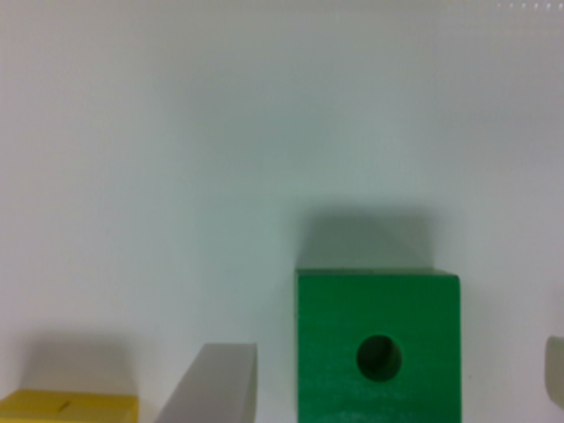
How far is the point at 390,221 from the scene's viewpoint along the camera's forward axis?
0.225 meters

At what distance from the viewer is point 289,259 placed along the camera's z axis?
0.735 ft

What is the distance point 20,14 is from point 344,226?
0.159 meters

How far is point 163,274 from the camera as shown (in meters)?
0.223

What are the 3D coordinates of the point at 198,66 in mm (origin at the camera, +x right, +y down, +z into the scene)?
(-35, -60, 225)

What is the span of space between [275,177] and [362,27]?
2.84 inches

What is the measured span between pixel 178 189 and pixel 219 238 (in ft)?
0.087

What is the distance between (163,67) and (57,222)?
7.7cm

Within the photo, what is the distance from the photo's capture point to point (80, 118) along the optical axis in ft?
0.733

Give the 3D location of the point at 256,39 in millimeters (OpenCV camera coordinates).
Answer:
(-11, -71, 226)

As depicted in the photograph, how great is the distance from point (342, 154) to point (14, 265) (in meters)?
0.142

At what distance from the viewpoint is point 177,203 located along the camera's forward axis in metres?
0.223

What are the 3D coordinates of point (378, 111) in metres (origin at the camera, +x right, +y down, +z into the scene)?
(0.040, -0.041, 0.226)

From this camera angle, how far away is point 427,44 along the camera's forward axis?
22.7cm

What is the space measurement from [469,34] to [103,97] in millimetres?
154

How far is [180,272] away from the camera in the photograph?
223 millimetres

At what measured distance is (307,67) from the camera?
0.226 m

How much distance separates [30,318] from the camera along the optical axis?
0.221 m
